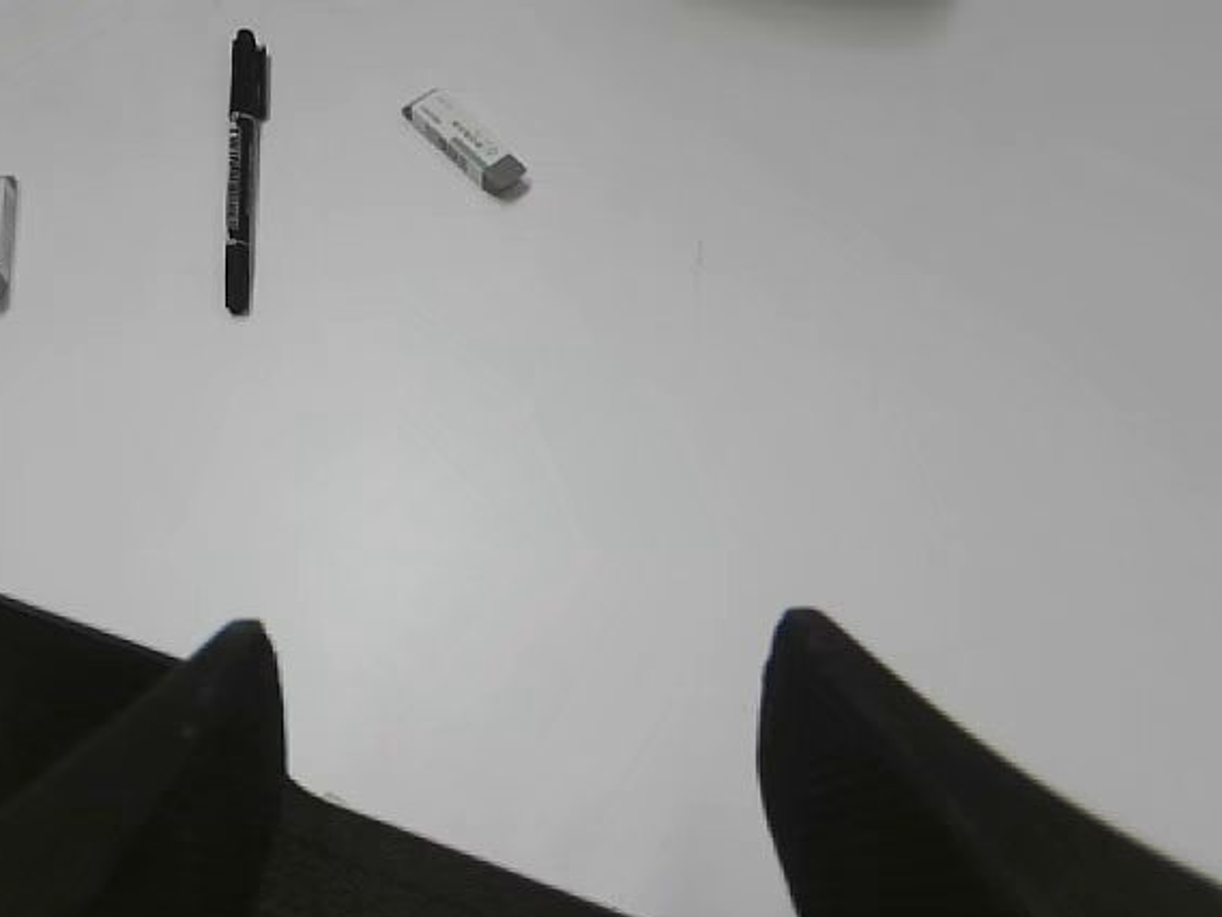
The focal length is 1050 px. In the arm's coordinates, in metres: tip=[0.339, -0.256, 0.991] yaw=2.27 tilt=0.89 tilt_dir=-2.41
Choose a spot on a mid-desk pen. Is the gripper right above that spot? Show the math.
Mid-desk pen: at (241, 159)
Going straight down, the gripper lands at: (542, 888)
Gap right in the picture: about -0.115 m
Gap up in the picture: about 0.270 m
Picture right, in the arm's axes = (cos(yaw), sin(yaw)) = (cos(2.27), sin(2.27)) = (-0.644, 0.765)
Picture up, in the arm's axes = (-sin(yaw), cos(yaw)) = (-0.765, -0.644)
Move = gap right * picture right + gap up * picture up = -0.115 * (-0.644, 0.765) + 0.270 * (-0.765, -0.644) = (-0.132, -0.262) m
Target = tip + move = (0.339, -0.256) + (-0.132, -0.262) = (0.207, -0.518) m
Length of the move = sqrt((-0.132)^2 + (-0.262)^2) = 0.293 m
Lined up (within 0.02 m)? 0.293 >= 0.02, so no
